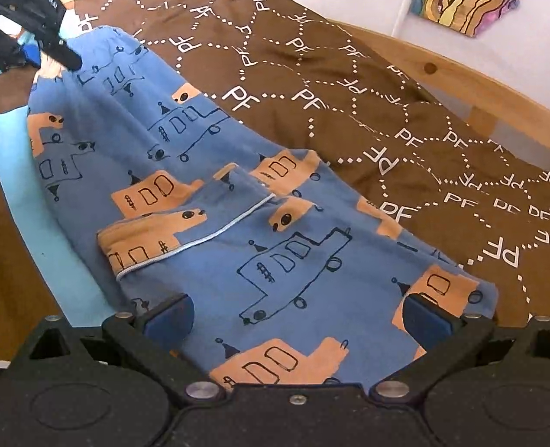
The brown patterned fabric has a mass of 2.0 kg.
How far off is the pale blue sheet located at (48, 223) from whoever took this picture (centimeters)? The pale blue sheet located at (48, 223) sits 19 centimetres from the camera.
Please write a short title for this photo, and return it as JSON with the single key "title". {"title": "Robot Grippers Handling a Printed Blue Garment"}
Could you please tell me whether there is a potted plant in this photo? No, there is no potted plant in view.
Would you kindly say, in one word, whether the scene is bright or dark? Bright
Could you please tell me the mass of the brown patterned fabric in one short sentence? The brown patterned fabric has a mass of 2.0 kg.
